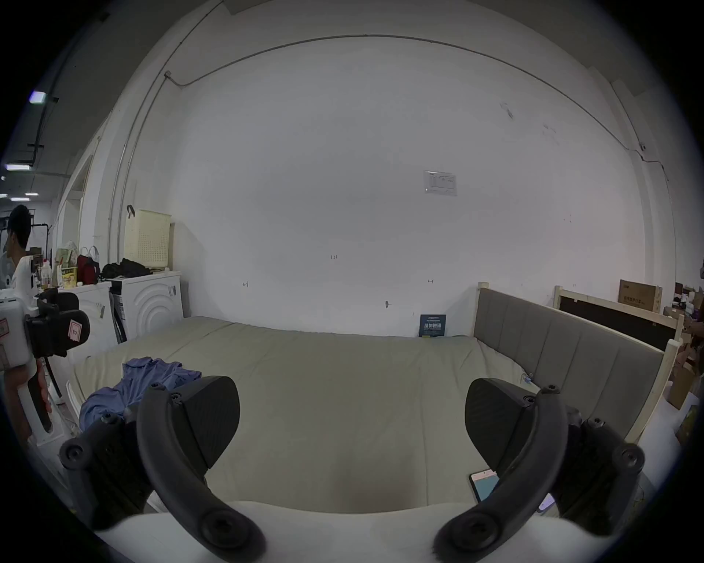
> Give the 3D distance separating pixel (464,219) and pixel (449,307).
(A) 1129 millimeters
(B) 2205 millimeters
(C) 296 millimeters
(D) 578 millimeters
D
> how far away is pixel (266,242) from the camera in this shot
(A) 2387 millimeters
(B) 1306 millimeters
B
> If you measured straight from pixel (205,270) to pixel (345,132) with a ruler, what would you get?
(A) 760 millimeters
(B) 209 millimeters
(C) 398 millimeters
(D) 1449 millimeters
D
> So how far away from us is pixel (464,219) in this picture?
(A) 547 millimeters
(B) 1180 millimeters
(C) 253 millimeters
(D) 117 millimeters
B
